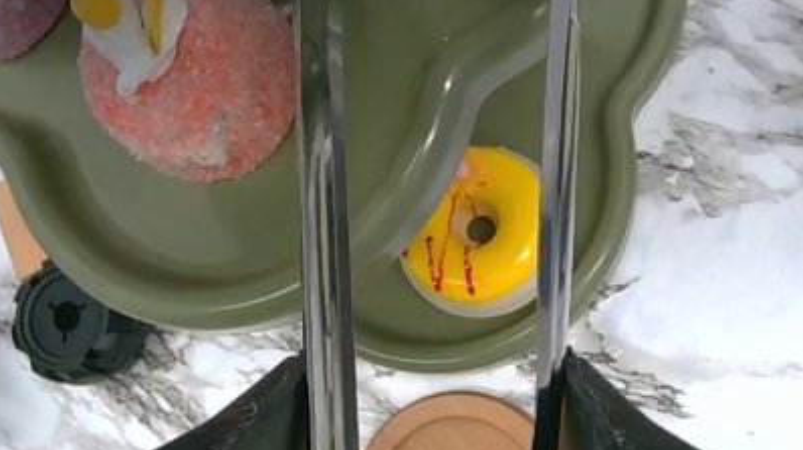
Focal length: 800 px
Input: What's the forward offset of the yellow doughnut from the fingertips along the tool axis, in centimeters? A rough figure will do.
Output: 12 centimetres.
